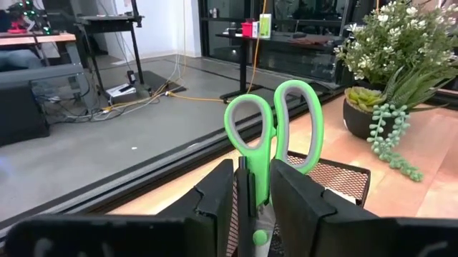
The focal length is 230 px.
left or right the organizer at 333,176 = right
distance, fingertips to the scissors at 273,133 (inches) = 2.8
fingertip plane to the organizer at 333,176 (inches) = 5.6
